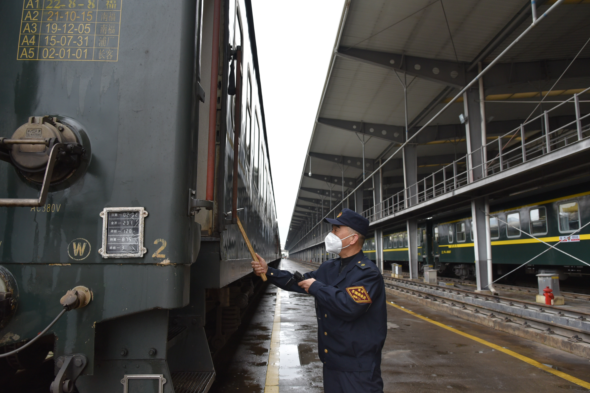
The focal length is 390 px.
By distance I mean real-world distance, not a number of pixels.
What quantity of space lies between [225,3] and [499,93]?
557 inches

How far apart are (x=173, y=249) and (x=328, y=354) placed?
127cm

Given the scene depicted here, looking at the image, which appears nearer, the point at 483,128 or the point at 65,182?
the point at 65,182

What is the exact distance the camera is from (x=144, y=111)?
2042mm

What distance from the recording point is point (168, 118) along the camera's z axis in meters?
2.03

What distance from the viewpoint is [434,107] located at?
53.3ft

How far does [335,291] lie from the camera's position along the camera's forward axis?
2434 millimetres

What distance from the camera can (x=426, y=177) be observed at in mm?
14449

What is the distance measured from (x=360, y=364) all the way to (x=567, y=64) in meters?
14.0

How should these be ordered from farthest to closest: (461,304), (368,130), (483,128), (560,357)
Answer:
(368,130)
(483,128)
(461,304)
(560,357)

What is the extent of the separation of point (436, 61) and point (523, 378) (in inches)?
440

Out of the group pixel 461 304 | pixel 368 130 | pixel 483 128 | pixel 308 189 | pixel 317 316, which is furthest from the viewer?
pixel 308 189

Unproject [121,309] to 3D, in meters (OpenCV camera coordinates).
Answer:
(-0.84, 0.55, 1.88)

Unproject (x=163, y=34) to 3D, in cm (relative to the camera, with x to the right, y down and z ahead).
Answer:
(-71, -87, 211)

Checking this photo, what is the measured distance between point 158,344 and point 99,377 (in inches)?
13.4

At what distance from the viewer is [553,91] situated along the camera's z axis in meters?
14.2

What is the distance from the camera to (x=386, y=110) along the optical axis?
17315mm

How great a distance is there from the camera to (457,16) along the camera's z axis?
35.8 feet

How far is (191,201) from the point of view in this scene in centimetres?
206

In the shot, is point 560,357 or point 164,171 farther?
point 560,357

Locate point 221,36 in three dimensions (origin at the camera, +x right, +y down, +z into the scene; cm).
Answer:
(-52, -113, 275)

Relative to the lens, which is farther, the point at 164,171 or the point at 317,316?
the point at 317,316

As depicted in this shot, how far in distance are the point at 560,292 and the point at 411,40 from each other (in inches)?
341
